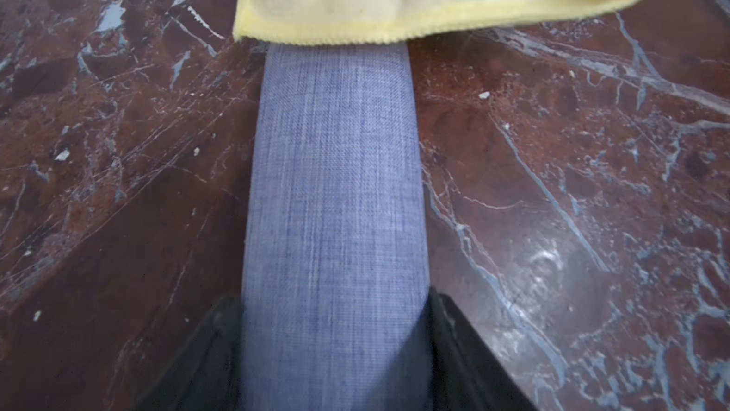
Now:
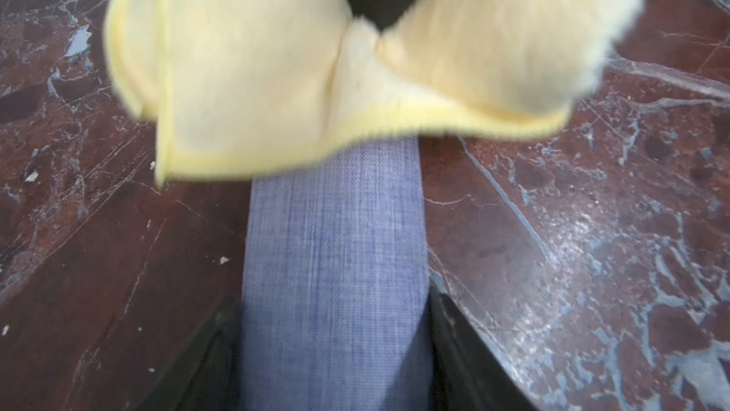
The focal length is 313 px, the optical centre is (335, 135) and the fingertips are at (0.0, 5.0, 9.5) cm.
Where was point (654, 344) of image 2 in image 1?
[698, 352]
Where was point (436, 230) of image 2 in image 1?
[491, 234]
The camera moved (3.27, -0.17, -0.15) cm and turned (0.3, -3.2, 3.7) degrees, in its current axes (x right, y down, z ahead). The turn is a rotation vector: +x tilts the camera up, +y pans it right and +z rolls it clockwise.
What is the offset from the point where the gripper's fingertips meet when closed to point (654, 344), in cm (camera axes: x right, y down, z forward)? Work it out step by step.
Same point in image 1: (698, 352)
Lens distortion: small
Corrected for the turn = (698, 352) rotated by (-0.3, 3.2, -3.7) degrees = (758, 344)
Disparity in x = 758 - 654 = 104 px
Pixels from centre = 758 - 335 = 423 px
Depth = (focal length * move right - pixels from centre * move ahead) / disparity = (313 * 3.27 - 423 * (-0.15)) / 104 = (1023.51 - (-63.45)) / 104 = 1086.96 / 104 = 10.5 cm
Right of the camera ~ 10.8 cm
Down from the camera ~ 6.6 cm
Offset = (right, down, depth) - fingertips = (10.8, 6.6, 10.5) - (0.0, 5.0, 9.5) = (10.8, 1.6, 1.0) cm
Is that point where the fingertips would close? no
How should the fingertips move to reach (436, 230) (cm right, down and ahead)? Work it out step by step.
Same point in image 1: (491, 234)
Lens distortion: small
Corrected for the turn = (491, 234) rotated by (-0.3, 3.2, -3.7) degrees = (520, 228)
Disparity in x = 520 - 436 = 84 px
Pixels from centre = 520 - 335 = 185 px
Depth = (focal length * move right - pixels from centre * move ahead) / disparity = (313 * 3.27 - 185 * (-0.15)) / 84 = (1023.51 - (-27.75)) / 84 = 1051.26 / 84 = 12.5 cm
Right of the camera ~ 4.0 cm
Down from the camera ~ 3.6 cm
Offset = (right, down, depth) - fingertips = (4.0, 3.6, 12.5) - (0.0, 5.0, 9.5) = (4.0, -1.4, 3.0) cm
Is that point where the fingertips would close? no
